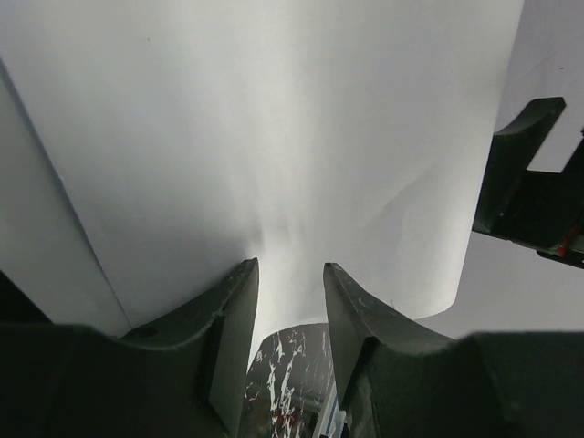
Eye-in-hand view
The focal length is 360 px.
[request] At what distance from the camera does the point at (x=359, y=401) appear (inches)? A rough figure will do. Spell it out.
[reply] three inches
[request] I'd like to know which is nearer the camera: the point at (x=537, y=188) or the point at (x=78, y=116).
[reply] the point at (x=78, y=116)
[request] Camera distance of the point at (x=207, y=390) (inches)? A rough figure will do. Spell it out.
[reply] three inches
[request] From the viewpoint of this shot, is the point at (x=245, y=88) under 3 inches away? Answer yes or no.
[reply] no
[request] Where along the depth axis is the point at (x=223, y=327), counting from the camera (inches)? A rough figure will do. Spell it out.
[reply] three inches
